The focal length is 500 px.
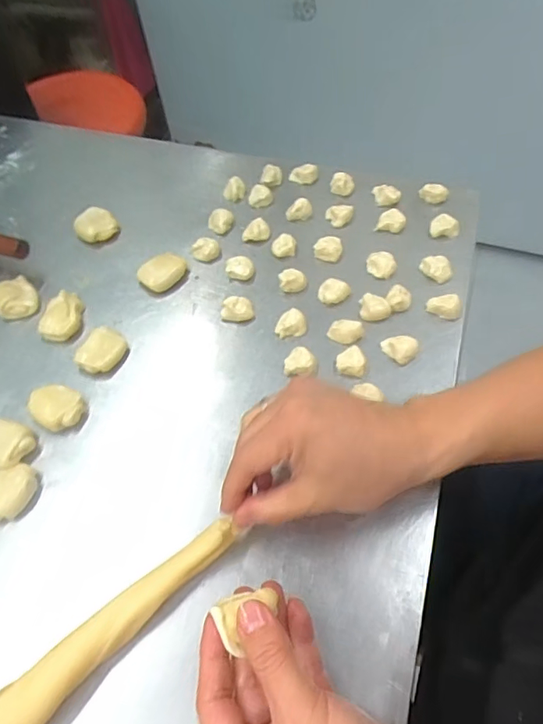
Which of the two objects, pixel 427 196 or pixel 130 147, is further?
pixel 130 147

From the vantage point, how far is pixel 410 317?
45.9 centimetres

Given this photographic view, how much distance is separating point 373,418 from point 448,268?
239mm

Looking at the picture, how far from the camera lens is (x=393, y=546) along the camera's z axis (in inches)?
13.88

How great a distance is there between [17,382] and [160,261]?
0.563 feet

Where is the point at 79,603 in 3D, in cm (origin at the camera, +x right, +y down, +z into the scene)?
(-12.9, 16.3, 33.8)

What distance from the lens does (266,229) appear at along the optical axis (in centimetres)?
52.1

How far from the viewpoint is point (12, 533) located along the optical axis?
38.0 centimetres

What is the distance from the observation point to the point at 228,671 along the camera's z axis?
0.926 ft

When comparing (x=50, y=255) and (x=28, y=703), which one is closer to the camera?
(x=28, y=703)

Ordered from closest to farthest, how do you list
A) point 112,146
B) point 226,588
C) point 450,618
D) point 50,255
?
1. point 226,588
2. point 450,618
3. point 50,255
4. point 112,146

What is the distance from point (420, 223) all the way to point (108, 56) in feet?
5.130

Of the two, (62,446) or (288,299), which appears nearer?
(62,446)

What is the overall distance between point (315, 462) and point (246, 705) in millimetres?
140

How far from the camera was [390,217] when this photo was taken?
20.63 inches

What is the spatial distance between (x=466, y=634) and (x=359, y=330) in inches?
9.84

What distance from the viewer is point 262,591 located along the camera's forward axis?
28.6 cm

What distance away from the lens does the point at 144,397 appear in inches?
17.12

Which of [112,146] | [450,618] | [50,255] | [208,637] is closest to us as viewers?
[208,637]

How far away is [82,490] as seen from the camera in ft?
1.284

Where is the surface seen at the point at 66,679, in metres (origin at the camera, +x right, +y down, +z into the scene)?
(-0.125, 0.194, 0.306)

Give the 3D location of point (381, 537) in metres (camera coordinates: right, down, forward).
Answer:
(0.078, 0.125, 0.357)

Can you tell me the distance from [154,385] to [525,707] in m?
0.335
